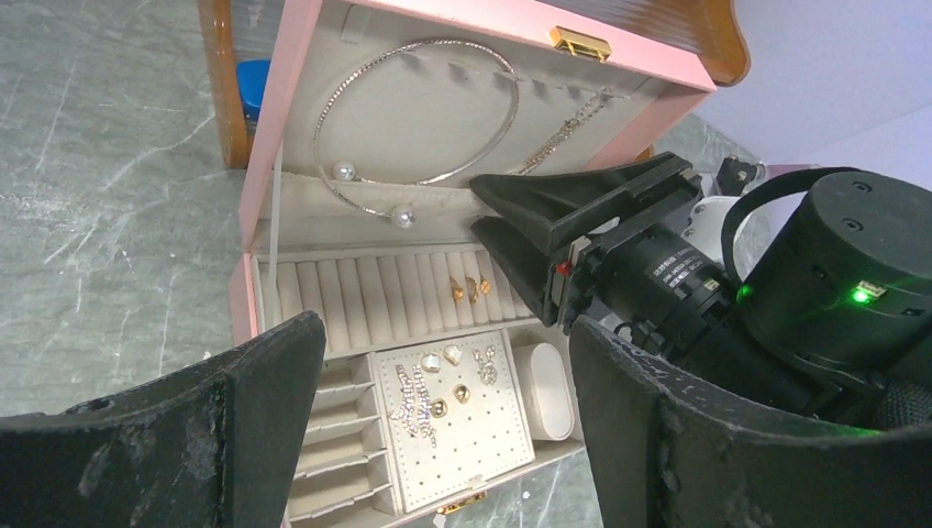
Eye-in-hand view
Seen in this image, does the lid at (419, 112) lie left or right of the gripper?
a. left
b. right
a
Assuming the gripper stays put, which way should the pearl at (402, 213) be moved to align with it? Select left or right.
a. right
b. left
a
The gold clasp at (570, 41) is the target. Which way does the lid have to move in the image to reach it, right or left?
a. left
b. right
b
